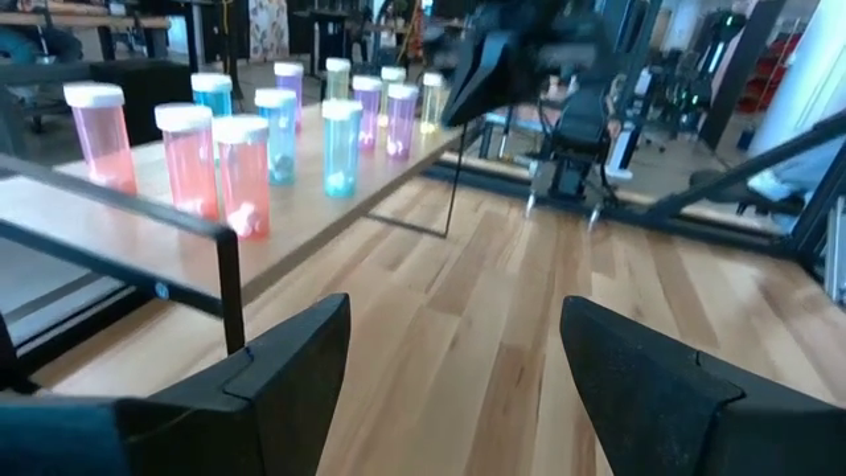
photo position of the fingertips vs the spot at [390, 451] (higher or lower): higher
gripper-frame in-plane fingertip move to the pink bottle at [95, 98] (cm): left 18.8, up 5.0
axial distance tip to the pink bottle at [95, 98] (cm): 14.3
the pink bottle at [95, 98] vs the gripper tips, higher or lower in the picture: higher
